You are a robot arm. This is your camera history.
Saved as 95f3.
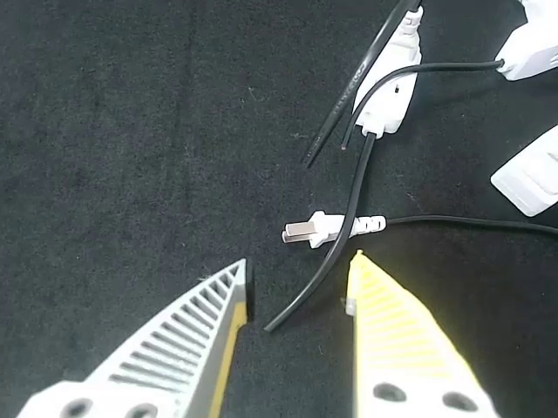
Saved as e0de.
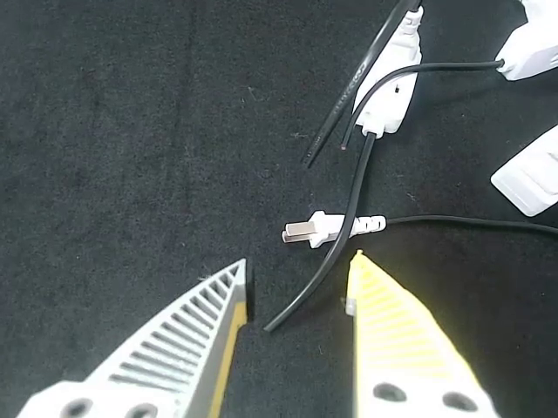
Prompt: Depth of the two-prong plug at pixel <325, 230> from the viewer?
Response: About 19.4 cm

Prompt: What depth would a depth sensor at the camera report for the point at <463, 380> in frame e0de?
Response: About 7.7 cm

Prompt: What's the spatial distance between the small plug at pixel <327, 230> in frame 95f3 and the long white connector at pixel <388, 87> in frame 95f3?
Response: About 8.9 cm

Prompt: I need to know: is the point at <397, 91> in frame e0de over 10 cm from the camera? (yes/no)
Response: Yes

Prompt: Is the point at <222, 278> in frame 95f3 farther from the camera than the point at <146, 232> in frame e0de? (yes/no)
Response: No

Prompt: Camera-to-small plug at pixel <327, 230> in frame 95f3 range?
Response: About 19.4 cm

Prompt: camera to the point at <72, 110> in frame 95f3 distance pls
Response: About 24.0 cm

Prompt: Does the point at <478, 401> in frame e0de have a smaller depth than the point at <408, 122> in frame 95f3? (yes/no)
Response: Yes

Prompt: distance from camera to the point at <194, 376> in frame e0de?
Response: About 8.3 cm

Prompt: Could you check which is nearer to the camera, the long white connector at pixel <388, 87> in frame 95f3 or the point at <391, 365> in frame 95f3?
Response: The point at <391, 365> in frame 95f3

